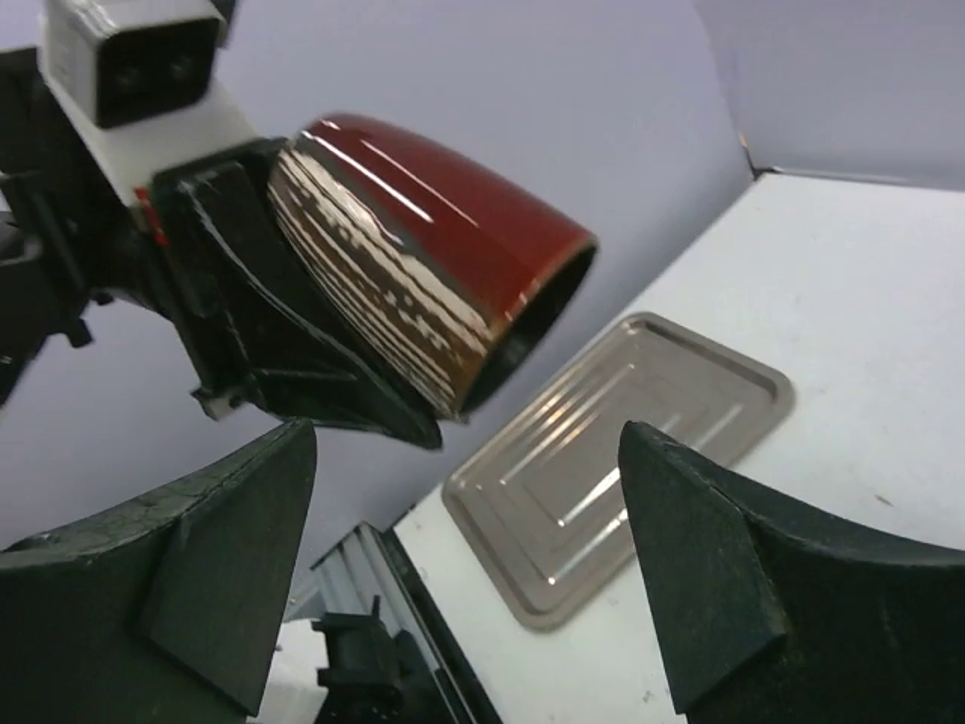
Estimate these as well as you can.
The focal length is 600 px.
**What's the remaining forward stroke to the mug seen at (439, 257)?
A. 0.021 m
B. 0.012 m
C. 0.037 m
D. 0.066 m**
C

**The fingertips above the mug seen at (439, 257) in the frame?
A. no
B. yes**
A

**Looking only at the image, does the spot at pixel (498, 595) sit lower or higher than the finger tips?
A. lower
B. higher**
A

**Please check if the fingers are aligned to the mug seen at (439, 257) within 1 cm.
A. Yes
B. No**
B

